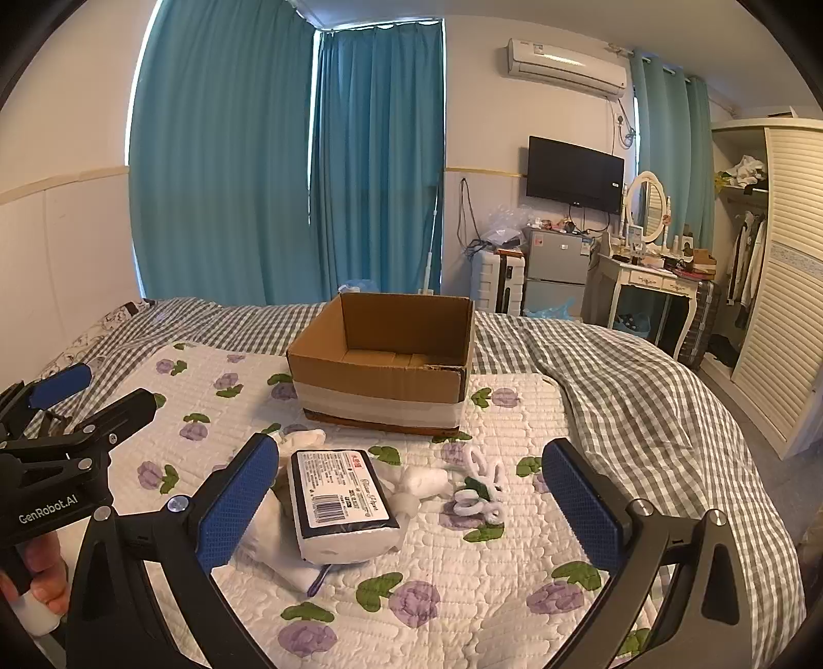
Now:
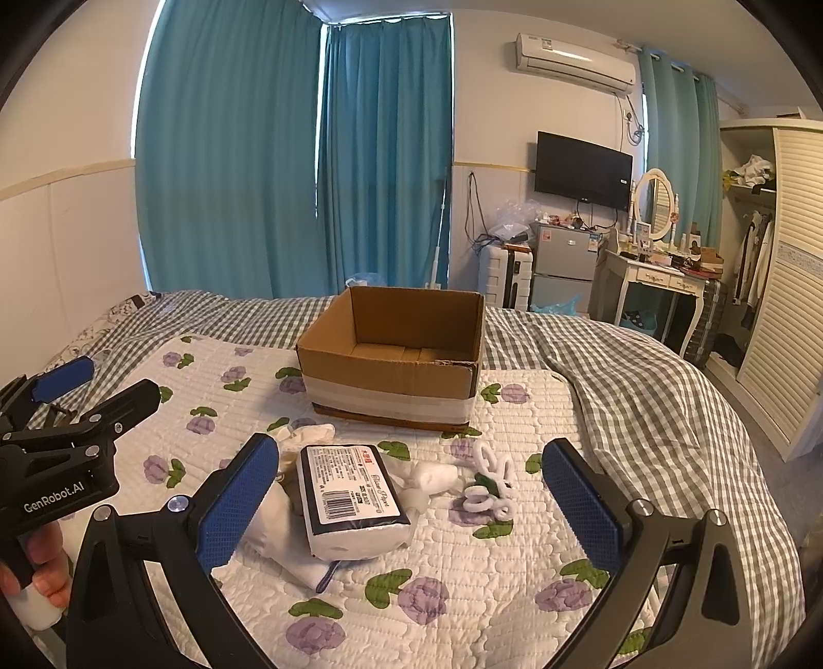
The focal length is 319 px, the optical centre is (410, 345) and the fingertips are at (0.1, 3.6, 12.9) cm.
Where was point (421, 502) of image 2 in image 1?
[411, 506]
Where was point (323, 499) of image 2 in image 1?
[312, 504]
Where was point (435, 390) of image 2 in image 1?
[425, 395]
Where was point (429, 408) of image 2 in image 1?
[419, 413]
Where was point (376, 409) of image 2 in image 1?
[366, 414]
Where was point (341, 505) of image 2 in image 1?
[331, 509]
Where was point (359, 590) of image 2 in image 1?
[350, 593]
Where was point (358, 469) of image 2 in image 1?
[347, 474]
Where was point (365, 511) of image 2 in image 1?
[354, 515]
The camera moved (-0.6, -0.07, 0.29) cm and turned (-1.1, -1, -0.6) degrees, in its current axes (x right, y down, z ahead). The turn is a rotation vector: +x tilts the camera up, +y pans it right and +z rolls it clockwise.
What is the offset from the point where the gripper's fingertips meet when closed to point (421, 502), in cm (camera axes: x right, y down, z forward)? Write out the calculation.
Same point in image 1: (411, 506)
Lens distortion: small
Without the rotation = (411, 506) rotated by (1.1, 1, 0.6) degrees = (415, 498)
Parallax in x = 415 − 421 = -6 px, too small to triangulate
Depth ≈ 29.3 cm
Right of the camera ≈ 1.1 cm
Down from the camera ≈ 15.7 cm
From the fingertips = (right, down, depth) − fingertips = (1.1, 15.7, 29.3) − (0.1, 3.6, 12.9) = (1.0, 12.1, 16.4) cm
Between the fingers? no
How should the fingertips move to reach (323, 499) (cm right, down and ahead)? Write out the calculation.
Same point in image 1: (312, 504)
Lens distortion: too large to triangulate
Depth ≈ 23.5 cm
Right of the camera ≈ -7.2 cm
Down from the camera ≈ 12.8 cm
From the fingertips = (right, down, depth) − fingertips = (-7.2, 12.8, 23.5) − (0.1, 3.6, 12.9) = (-7.3, 9.2, 10.6) cm
Between the fingers? no
